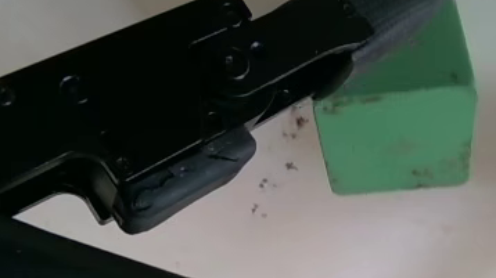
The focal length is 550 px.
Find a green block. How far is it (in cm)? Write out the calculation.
Location: (395, 129)
Opposite edges: (317, 119), (474, 86)
Size in pixels = sqrt((474 - 317)**2 + (119 - 86)**2) = 160 px
Physical size ~ 4.5 cm
Depth = focal length * physical size / size in pixels = 550 * 4.5 / 160 = 15.5 cm
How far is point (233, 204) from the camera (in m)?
0.28
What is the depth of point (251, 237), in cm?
30.6
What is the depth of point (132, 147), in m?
0.08
